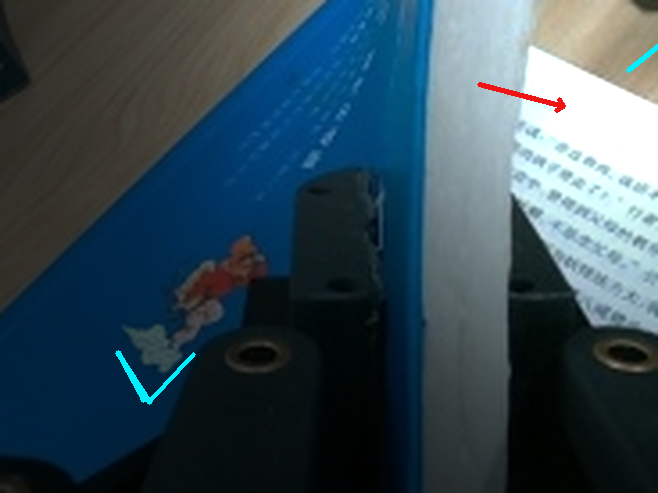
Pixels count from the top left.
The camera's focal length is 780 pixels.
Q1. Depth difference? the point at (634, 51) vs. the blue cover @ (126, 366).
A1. 3.4 centimeters.

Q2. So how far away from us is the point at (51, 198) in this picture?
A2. 25.3 centimeters.

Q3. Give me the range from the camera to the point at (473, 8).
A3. 7.2 centimeters.

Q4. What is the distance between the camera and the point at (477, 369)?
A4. 7.5 centimeters.

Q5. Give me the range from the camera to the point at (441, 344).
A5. 7.5 centimeters.

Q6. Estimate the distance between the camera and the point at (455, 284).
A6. 7.4 centimeters.

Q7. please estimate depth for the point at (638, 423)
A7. 6.5 centimeters.

